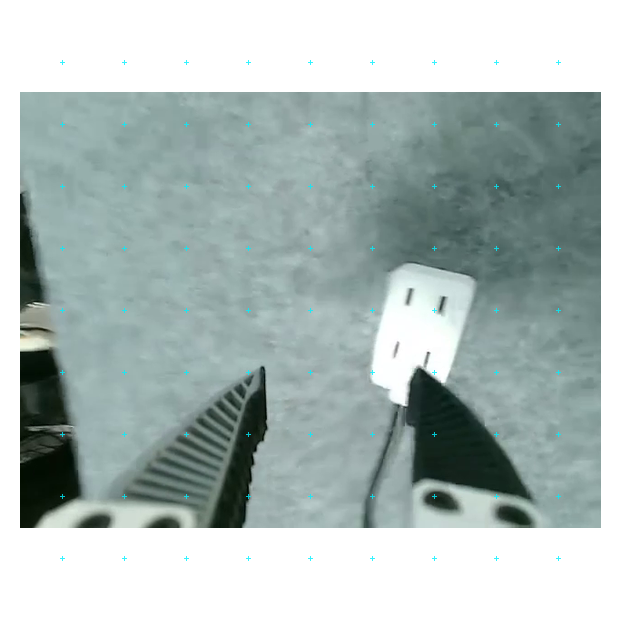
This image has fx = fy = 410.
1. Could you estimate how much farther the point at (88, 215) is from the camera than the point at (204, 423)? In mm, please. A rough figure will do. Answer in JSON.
{"estimate_mm": 114}
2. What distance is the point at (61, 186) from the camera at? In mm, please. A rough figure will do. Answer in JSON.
{"estimate_mm": 215}
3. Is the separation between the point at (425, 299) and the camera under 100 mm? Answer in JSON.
{"estimate": false}
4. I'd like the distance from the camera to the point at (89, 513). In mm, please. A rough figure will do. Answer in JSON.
{"estimate_mm": 71}
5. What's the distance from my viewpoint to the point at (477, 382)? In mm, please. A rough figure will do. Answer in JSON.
{"estimate_mm": 171}
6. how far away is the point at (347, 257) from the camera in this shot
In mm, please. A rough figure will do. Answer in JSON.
{"estimate_mm": 174}
